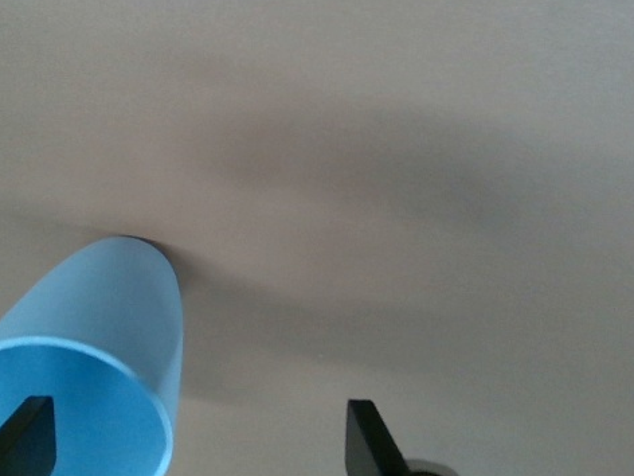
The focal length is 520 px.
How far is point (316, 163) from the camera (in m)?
0.24
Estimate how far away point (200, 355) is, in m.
0.28
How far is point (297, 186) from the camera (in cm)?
24.3
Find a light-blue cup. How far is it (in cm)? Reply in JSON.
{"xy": [92, 339], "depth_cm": 16.0}
